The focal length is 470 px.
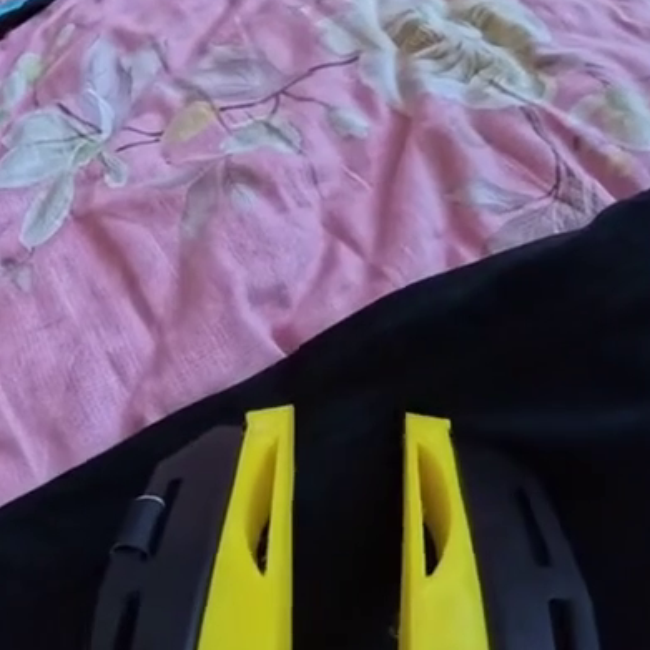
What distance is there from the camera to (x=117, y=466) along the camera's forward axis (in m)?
0.156

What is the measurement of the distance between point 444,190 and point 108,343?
0.552 ft

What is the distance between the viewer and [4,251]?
223mm

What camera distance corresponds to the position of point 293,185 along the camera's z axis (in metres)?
0.228

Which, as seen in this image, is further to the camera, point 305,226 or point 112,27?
point 112,27

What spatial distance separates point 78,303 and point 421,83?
221 millimetres

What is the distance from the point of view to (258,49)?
0.290 metres

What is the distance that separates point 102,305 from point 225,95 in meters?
0.150

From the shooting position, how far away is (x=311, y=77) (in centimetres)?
27.1

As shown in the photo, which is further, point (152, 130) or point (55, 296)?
point (152, 130)

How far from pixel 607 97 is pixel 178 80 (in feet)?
0.875

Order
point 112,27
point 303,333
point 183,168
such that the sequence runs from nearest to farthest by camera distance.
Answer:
point 303,333
point 183,168
point 112,27

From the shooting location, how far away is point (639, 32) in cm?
28.9

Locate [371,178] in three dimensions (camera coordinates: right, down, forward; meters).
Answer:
(0.022, -0.073, 0.230)

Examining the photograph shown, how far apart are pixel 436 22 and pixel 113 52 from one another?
22.4cm

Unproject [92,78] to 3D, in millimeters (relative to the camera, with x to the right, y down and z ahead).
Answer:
(-158, -172, 282)

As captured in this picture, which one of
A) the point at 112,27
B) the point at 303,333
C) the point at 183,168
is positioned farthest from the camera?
the point at 112,27

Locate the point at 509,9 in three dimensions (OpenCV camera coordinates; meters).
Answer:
(0.130, -0.243, 0.298)

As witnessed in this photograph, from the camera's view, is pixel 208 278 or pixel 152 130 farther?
pixel 152 130

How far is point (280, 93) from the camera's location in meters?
0.265

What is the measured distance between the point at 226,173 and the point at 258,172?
0.053 feet

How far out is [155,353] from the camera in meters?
0.187

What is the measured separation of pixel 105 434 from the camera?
171mm
